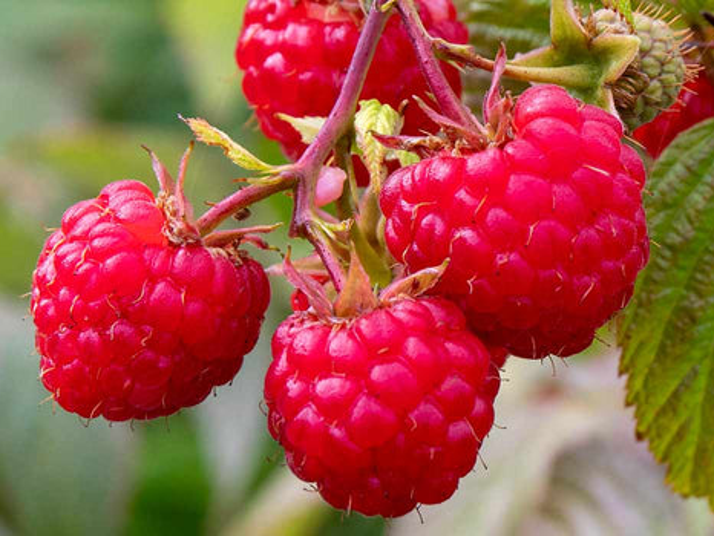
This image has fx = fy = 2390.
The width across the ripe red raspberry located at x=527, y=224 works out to two centimetres.
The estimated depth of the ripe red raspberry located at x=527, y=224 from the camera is twenty centimetres.
